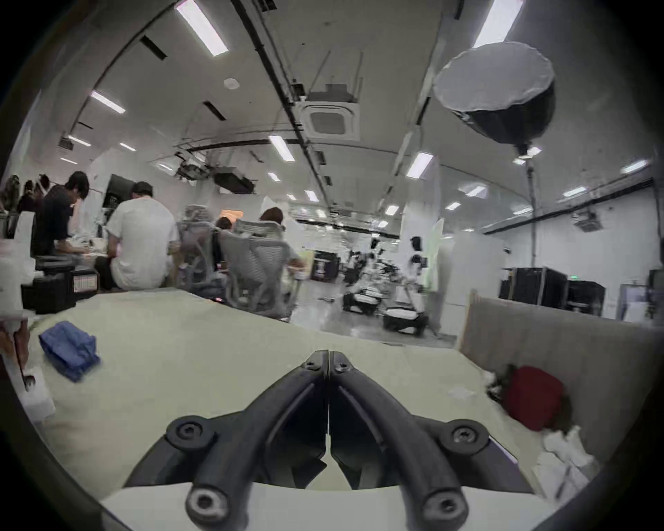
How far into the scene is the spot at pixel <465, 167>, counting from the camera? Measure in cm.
516.1cm, roughly.
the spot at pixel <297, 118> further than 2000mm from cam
Yes.
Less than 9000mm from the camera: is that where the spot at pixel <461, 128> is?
Yes.
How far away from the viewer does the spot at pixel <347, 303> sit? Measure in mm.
Roughly 3808mm.
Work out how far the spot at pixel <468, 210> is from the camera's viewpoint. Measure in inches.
I'd estimate 230.1in.
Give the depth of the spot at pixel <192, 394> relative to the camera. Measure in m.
It's 0.328m away.
